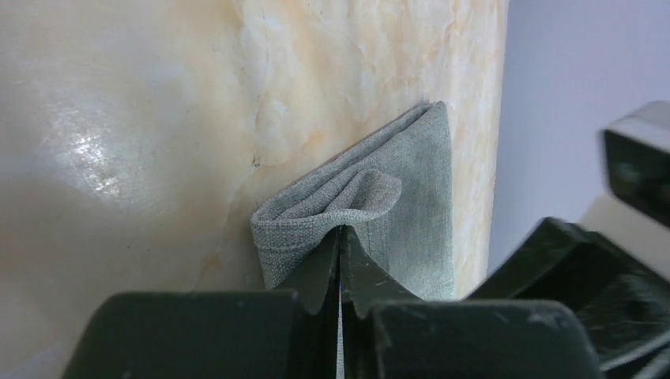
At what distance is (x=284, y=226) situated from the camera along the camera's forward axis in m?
0.115

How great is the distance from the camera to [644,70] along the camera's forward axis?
41.4 centimetres

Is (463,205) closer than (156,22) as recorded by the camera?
No

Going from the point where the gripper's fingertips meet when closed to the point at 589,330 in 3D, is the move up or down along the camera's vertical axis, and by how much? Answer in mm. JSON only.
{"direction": "down", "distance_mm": 33}

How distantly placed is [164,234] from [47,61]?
4.6 centimetres

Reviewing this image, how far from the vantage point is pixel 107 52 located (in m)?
0.074

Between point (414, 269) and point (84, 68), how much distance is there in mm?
223

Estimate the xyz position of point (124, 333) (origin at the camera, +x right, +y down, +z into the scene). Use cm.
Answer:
(-2.0, 1.3, 3.1)

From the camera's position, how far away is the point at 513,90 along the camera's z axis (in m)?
0.496

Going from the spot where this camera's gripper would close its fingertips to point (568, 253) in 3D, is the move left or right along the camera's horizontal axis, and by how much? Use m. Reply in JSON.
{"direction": "right", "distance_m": 0.099}

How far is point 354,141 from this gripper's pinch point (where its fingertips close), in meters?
0.046

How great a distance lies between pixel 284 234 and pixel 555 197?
54.7cm

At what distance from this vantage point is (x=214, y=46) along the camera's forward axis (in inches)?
3.76

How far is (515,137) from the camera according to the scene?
0.522 meters

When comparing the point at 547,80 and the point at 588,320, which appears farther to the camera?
the point at 547,80

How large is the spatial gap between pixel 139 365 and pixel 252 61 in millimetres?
96

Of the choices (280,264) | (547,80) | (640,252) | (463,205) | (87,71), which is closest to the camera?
(87,71)

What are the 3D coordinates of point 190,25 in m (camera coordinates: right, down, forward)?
(-0.040, -0.043, 0.089)

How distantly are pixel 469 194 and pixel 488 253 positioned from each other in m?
0.229

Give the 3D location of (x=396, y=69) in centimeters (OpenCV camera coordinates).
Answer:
(3.1, -6.7, 19.1)

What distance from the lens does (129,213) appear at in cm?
8.3

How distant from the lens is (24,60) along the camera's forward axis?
0.208 ft

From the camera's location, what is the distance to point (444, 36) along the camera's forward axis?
0.246 m

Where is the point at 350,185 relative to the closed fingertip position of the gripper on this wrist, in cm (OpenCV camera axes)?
(0.4, -2.1, 0.7)

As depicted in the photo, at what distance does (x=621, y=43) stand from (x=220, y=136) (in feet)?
1.702

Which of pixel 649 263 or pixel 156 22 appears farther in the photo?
pixel 649 263

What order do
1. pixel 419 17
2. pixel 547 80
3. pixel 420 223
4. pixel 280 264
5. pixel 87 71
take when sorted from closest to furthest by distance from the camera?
pixel 87 71, pixel 280 264, pixel 419 17, pixel 420 223, pixel 547 80
